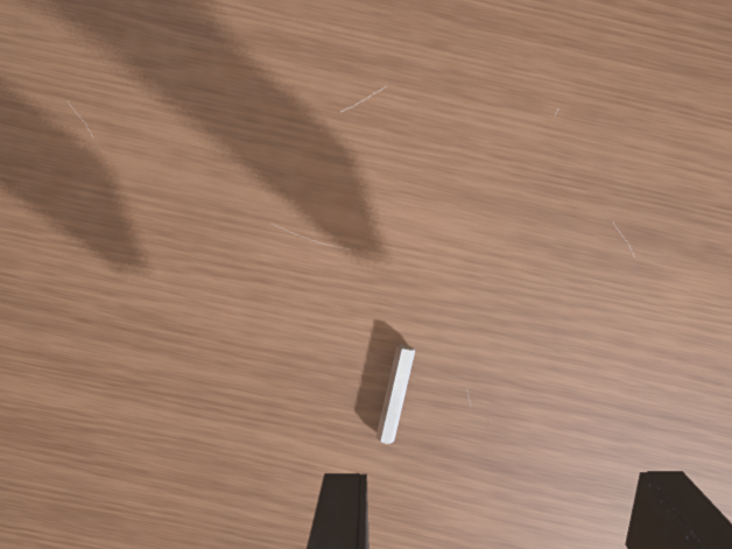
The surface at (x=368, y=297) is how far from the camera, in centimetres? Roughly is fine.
15 cm

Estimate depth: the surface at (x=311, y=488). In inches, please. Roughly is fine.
6 in

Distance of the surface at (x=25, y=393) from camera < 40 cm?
Yes

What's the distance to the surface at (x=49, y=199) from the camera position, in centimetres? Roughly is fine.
15 cm

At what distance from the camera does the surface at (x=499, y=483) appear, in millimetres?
155 mm

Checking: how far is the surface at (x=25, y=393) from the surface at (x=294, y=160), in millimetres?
112 mm

